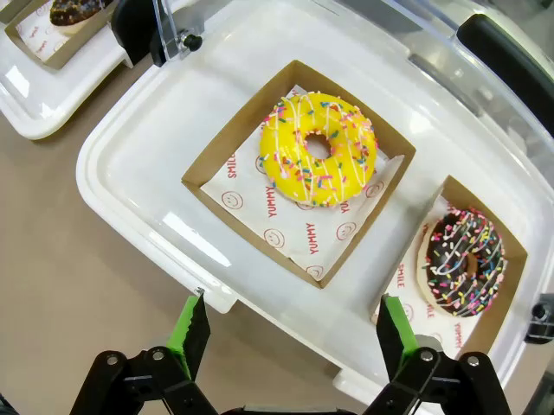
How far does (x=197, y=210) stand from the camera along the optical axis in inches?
9.33

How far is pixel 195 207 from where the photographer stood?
237 mm

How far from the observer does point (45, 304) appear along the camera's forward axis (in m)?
0.220

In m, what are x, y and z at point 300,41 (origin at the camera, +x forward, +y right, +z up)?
(0.271, 0.023, 0.167)

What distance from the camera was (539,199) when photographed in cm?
26.9

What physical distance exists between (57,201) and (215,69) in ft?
0.612

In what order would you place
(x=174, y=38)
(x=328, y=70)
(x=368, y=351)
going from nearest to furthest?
(x=174, y=38) → (x=368, y=351) → (x=328, y=70)

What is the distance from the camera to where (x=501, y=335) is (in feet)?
0.800

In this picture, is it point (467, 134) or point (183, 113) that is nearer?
point (183, 113)

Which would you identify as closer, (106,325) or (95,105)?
(106,325)

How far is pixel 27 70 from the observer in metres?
0.243

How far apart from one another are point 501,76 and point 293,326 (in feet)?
0.683

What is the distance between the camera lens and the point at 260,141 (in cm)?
22.9

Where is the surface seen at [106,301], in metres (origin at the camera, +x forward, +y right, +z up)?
(0.229, -0.143, -0.073)

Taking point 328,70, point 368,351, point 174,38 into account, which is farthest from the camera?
point 328,70

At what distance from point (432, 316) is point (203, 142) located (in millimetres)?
249

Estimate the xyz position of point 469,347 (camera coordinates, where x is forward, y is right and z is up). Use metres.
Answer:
(0.240, 0.183, -0.127)

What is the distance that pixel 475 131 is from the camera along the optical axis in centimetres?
27.6

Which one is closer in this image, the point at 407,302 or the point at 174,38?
the point at 174,38

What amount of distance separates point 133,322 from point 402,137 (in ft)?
0.876

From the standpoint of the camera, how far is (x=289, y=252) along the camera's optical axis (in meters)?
0.241

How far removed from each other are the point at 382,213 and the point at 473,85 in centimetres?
17.8

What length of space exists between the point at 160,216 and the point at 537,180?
39.2cm
